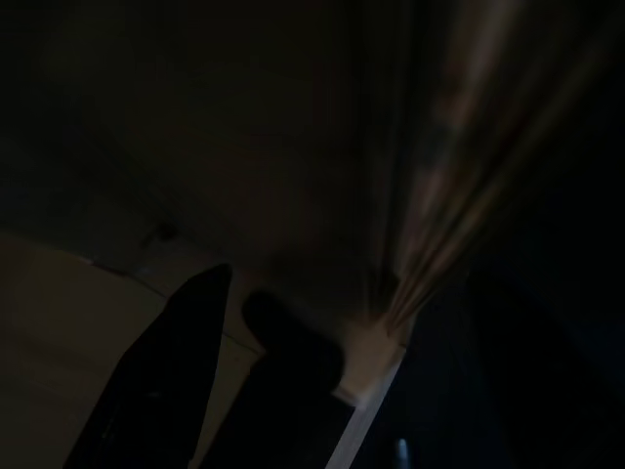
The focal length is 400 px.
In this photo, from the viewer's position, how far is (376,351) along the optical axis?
2.013 ft

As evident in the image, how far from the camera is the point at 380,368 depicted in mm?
607

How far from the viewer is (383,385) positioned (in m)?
0.599

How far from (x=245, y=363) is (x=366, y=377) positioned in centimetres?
19.1

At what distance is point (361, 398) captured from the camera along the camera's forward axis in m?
0.601

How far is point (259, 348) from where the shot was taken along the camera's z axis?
63.5cm

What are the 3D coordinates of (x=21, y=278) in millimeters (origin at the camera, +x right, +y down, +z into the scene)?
(-579, 90, 782)

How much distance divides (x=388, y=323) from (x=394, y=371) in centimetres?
7.1

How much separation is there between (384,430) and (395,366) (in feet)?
0.294

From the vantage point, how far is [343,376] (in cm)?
61.2

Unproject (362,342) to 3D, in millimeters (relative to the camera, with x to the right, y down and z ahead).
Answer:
(73, 169, 620)

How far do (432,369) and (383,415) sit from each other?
97 mm

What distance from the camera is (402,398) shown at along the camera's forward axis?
1.907ft

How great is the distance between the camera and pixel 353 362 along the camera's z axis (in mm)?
615

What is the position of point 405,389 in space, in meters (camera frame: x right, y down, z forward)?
(0.132, 0.229, 0.584)

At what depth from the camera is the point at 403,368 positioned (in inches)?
23.37
